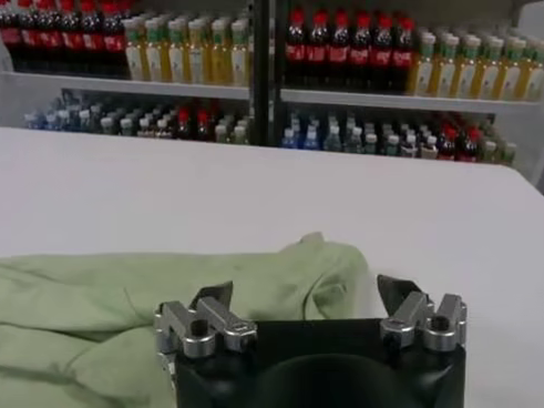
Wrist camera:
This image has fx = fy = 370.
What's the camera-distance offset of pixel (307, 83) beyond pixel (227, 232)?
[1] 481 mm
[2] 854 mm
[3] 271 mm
[2] 854 mm

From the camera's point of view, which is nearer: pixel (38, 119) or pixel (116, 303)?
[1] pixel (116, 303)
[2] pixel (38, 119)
[1] pixel (116, 303)

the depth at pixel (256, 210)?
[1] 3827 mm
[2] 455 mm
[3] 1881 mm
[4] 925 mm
[2] 455 mm

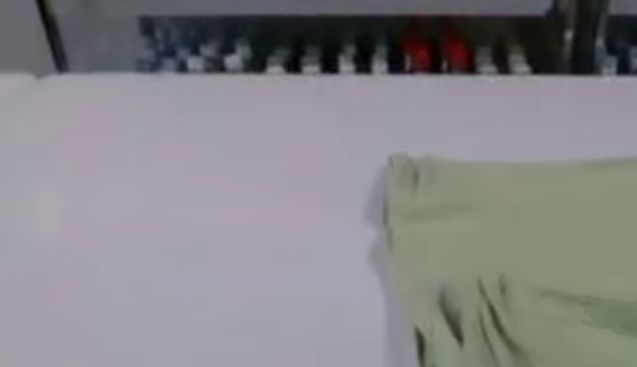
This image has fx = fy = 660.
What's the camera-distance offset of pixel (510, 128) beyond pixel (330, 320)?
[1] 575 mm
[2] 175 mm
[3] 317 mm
[2] 175 mm

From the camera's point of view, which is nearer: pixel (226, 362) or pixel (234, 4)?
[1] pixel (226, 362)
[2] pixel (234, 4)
[1] pixel (226, 362)

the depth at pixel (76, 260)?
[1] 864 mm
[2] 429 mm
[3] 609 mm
[2] 429 mm

